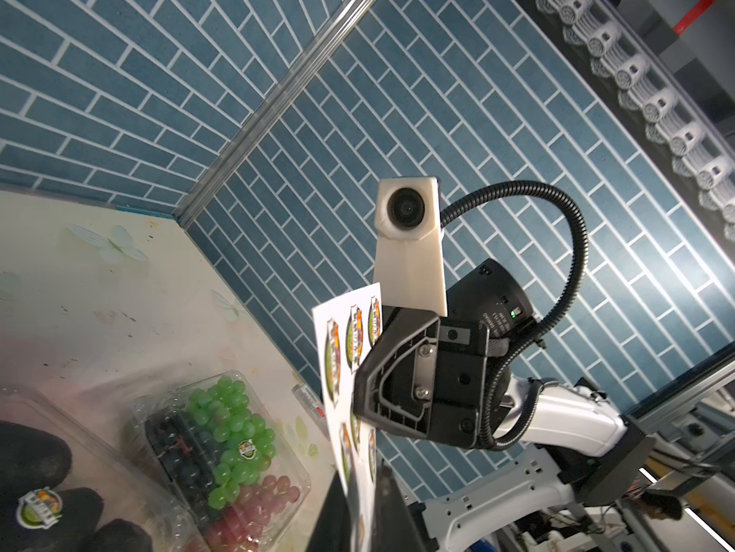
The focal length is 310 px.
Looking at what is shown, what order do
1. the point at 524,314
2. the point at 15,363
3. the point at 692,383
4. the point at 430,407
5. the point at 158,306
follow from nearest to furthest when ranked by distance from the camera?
1. the point at 430,407
2. the point at 524,314
3. the point at 15,363
4. the point at 158,306
5. the point at 692,383

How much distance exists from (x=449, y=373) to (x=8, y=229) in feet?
1.83

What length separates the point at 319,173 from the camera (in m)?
0.70

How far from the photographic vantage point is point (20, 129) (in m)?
0.41

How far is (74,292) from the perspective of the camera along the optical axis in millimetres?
399

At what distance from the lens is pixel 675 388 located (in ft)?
1.98

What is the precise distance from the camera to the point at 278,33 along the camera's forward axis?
584 mm

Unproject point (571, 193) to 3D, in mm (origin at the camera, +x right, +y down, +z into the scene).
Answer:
(395, -146, 614)

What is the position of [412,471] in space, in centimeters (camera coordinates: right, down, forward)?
(1.1, 4.3, 7.0)

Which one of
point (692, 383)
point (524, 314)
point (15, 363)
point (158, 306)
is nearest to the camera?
point (524, 314)

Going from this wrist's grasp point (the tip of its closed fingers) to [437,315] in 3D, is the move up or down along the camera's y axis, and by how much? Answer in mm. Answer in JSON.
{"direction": "up", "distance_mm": 36}

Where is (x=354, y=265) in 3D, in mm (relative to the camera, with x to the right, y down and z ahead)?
(-31, -18, 707)

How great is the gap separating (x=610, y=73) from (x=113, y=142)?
87.1 cm

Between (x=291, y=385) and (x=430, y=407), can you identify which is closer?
(x=430, y=407)

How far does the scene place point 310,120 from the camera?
2.269ft

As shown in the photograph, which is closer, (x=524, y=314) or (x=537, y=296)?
(x=524, y=314)

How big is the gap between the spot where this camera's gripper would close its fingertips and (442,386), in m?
0.09

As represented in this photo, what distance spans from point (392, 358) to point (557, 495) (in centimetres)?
39.4

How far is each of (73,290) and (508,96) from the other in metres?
0.77

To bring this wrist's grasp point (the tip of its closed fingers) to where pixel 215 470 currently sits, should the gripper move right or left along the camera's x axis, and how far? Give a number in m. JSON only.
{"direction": "left", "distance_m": 0.159}

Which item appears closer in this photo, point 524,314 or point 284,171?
point 524,314

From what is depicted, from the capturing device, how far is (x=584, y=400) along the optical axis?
0.36m

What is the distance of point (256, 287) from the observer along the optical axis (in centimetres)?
75.6

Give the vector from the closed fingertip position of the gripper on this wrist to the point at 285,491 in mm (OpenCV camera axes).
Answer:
(-100, 193, 272)

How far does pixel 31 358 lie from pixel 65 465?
0.508ft

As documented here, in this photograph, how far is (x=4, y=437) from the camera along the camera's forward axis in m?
0.21

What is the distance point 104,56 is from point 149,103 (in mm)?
89
